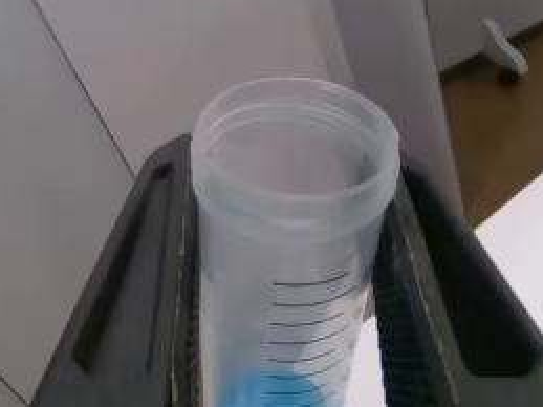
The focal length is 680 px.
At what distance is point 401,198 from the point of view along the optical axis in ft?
0.357

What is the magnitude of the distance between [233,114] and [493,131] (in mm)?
1670

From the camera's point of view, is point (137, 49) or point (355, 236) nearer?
point (355, 236)

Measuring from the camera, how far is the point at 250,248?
4.01 inches

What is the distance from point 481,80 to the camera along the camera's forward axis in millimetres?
1828

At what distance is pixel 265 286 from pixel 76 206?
110.6cm

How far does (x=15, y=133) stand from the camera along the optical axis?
1.035m

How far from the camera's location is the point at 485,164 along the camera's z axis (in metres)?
1.617

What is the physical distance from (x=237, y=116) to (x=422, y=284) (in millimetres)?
41

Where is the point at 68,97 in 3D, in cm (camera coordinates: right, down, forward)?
(-33.0, -17.2, 107.1)

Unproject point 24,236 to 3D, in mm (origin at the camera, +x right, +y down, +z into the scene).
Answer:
(-420, 55, 1118)

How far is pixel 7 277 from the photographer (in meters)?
1.129

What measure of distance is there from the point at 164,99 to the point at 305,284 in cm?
99.6

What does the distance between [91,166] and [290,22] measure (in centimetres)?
44.1

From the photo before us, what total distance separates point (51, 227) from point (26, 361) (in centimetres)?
27.2

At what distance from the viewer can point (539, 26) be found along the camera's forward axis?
1.927m

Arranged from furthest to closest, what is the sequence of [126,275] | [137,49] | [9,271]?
1. [9,271]
2. [137,49]
3. [126,275]

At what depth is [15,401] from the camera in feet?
4.048

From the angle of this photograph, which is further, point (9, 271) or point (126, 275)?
point (9, 271)

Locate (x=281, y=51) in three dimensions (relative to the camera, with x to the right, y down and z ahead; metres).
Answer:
(0.013, -0.216, 0.965)

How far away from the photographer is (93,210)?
3.883 ft

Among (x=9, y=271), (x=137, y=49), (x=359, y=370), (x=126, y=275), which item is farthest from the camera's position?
(x=9, y=271)
